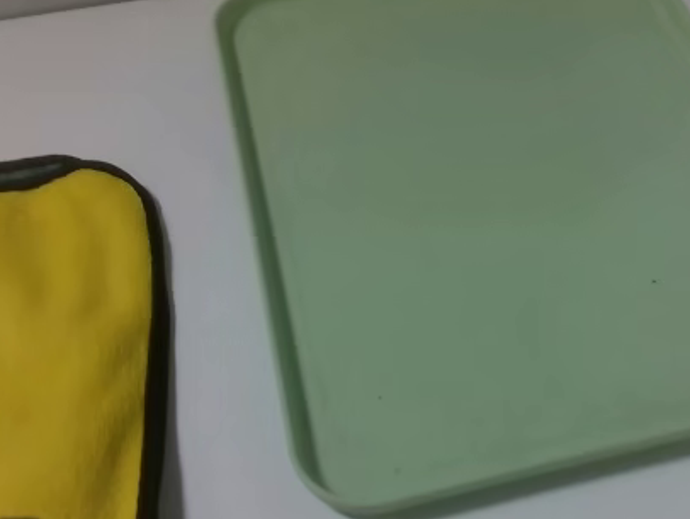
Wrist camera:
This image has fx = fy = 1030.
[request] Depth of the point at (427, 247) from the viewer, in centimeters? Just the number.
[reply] 51.1
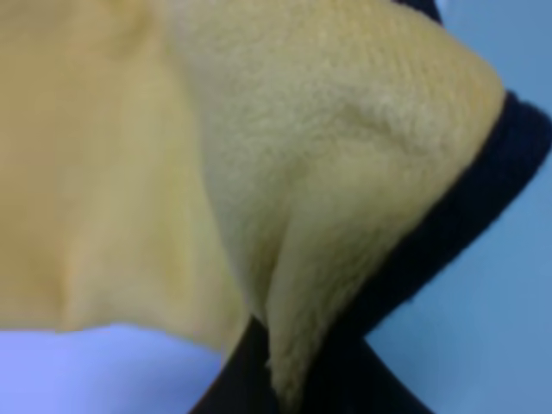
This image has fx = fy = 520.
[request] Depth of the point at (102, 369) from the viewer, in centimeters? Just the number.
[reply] 22.9
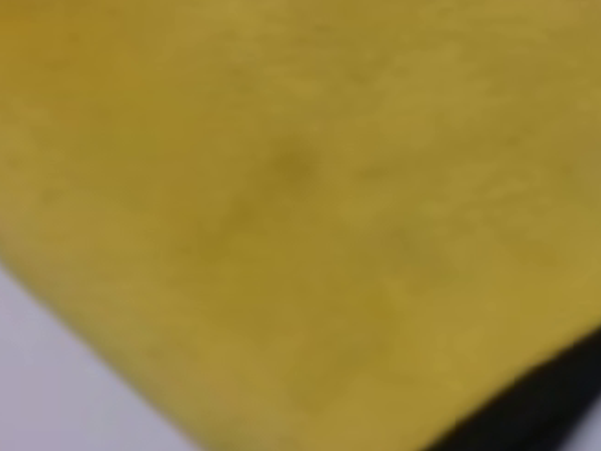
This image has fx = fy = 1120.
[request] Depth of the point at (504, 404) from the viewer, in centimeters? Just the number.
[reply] 19.3
